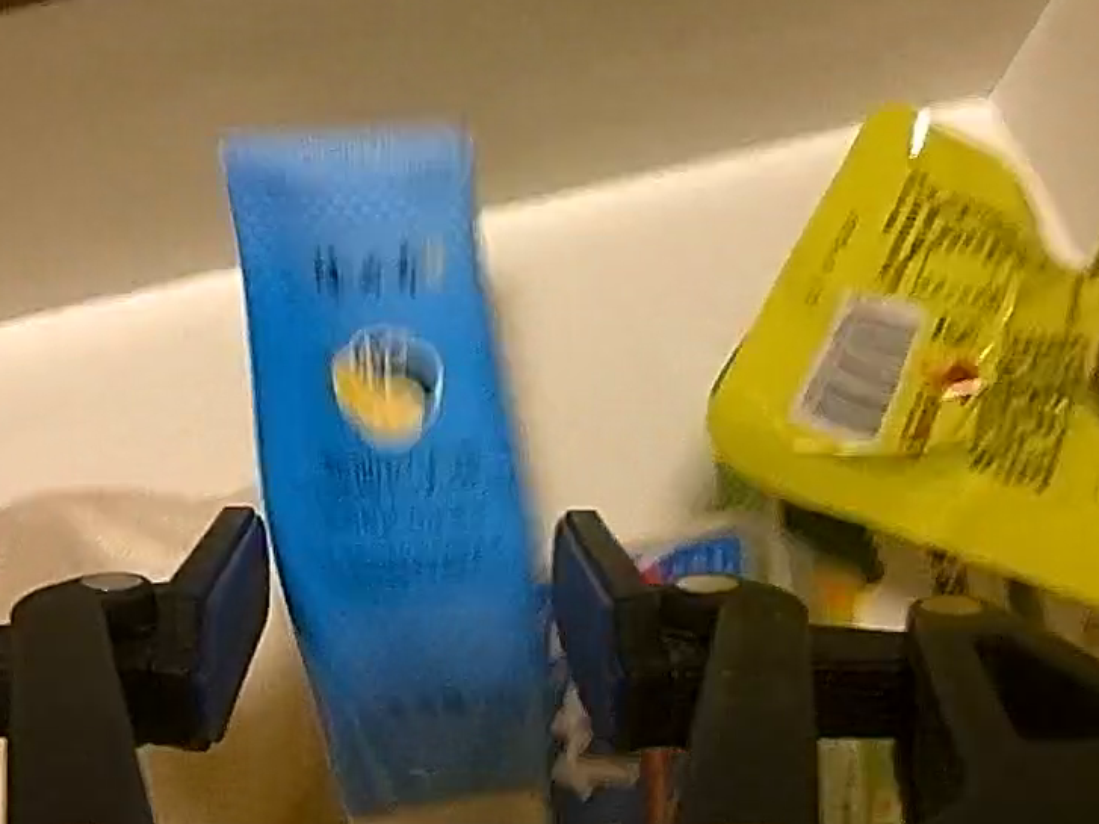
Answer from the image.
What's the depth to the blue plastic hand-cream tube? Report lengths in cm. Digits only.
=> 16.3
Does the blue plastic hand-cream tube have a width larger than 5cm?
=> No
